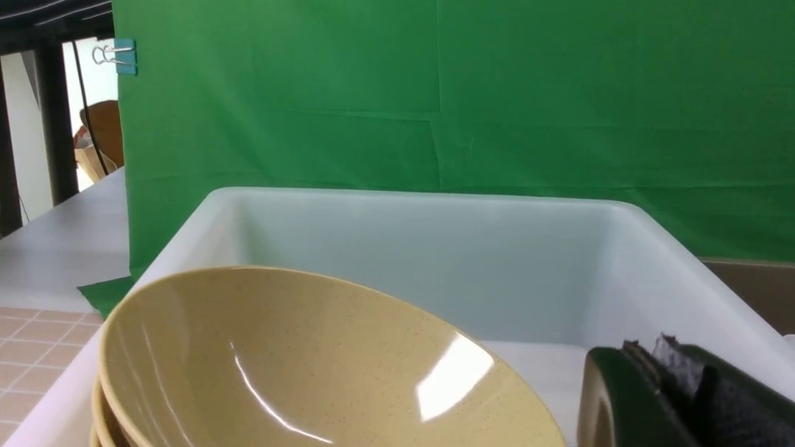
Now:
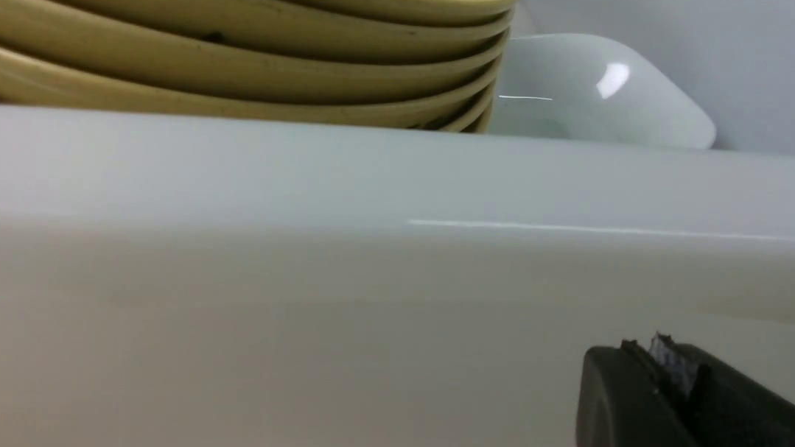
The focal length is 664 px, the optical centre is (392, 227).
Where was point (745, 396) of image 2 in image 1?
on the gripper
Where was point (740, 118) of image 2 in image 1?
out of view
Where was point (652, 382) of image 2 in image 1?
on the gripper
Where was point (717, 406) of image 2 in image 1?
on the gripper
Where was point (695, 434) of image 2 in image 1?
on the gripper
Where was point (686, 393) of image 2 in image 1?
on the gripper
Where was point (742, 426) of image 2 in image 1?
on the gripper
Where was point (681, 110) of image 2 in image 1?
out of view
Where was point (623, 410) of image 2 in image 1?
on the gripper
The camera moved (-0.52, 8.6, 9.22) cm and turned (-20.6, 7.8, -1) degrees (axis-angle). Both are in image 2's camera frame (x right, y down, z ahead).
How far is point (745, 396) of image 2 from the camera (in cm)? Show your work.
In image 1: it moves with the camera, so can't triangulate
Estimated depth ≈ 9.5 cm
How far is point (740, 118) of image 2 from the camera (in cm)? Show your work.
In image 1: out of view, so can't triangulate
Estimated depth ≈ 31.0 cm
